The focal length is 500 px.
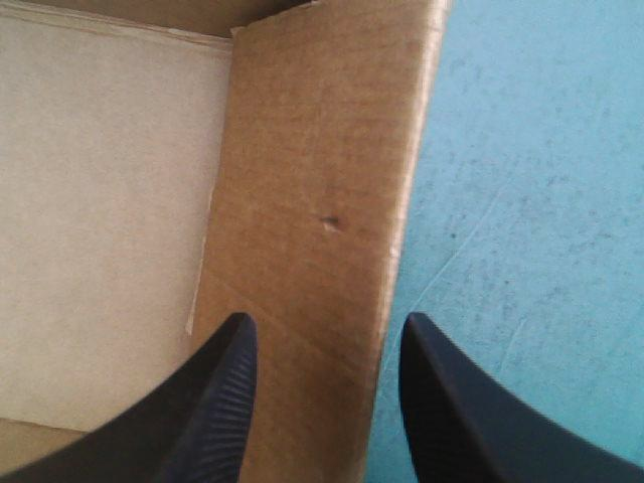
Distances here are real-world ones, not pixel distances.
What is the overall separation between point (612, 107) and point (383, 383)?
6.09 inches

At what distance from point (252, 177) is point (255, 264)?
31 millimetres

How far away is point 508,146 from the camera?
21.5 centimetres

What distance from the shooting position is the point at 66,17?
20.9cm

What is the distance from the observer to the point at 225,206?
0.624 feet

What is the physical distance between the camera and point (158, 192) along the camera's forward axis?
0.702 ft

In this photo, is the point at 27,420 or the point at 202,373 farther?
the point at 27,420

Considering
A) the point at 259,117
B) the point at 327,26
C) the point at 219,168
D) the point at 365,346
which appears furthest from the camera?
the point at 219,168

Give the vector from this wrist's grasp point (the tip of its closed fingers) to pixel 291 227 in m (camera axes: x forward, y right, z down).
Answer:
(0.021, -0.010, -0.029)

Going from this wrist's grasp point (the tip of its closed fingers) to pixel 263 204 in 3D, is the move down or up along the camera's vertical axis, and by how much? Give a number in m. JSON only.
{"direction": "up", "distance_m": 0.036}

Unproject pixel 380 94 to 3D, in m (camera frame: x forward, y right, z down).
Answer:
(0.114, 0.014, -0.029)

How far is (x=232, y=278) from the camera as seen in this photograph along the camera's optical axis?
0.175 metres

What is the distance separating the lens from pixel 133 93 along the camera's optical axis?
211 millimetres

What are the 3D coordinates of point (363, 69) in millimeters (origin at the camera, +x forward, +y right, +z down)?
(121, 10, -36)

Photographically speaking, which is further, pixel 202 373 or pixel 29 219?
pixel 29 219

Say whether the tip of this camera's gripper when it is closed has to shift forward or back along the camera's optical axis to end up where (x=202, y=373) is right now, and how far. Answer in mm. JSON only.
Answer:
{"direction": "back", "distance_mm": 33}

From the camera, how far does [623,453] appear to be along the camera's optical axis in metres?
0.223

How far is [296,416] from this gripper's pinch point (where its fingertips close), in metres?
0.023

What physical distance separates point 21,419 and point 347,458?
177 mm

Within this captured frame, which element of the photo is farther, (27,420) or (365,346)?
(27,420)

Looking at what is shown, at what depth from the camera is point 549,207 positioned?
217mm

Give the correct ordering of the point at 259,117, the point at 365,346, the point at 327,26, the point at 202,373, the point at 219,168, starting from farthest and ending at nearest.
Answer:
1. the point at 219,168
2. the point at 259,117
3. the point at 327,26
4. the point at 365,346
5. the point at 202,373

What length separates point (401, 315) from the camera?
21.9 cm

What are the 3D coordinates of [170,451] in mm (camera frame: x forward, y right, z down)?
(66, -20, 31)

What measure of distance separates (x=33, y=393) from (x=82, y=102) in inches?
5.05

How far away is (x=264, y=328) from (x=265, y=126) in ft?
0.217

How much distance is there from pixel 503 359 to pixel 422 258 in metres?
0.058
